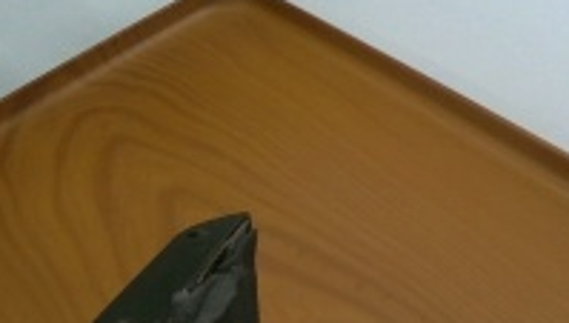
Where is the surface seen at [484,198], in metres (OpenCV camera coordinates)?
(0.084, 0.015, 0.252)

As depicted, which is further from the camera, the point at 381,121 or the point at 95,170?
the point at 95,170

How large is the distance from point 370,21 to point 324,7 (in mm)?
35

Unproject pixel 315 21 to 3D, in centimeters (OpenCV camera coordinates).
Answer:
(1.9, -7.8, 36.1)

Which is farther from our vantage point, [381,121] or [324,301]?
[381,121]

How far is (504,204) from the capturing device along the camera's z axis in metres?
0.247

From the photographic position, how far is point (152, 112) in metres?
0.351

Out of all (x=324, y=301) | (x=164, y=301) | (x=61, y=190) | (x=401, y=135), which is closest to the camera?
(x=164, y=301)

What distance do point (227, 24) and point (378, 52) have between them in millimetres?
110

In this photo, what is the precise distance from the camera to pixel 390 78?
0.319 meters

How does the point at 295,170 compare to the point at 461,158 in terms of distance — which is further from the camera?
the point at 295,170

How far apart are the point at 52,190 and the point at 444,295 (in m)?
0.202

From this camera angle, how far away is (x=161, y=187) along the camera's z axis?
30.9 centimetres

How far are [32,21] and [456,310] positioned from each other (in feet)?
1.174

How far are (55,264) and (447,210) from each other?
172mm

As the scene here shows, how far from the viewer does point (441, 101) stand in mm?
294

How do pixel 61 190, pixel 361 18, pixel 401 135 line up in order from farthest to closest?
1. pixel 361 18
2. pixel 61 190
3. pixel 401 135

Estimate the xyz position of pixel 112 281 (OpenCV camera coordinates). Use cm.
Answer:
(-7.0, 5.1, 27.6)

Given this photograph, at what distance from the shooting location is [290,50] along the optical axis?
360mm

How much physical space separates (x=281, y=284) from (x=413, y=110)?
11.1 cm

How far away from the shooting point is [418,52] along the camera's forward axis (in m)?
0.335

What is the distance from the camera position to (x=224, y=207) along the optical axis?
0.289m

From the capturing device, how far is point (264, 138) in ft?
1.028
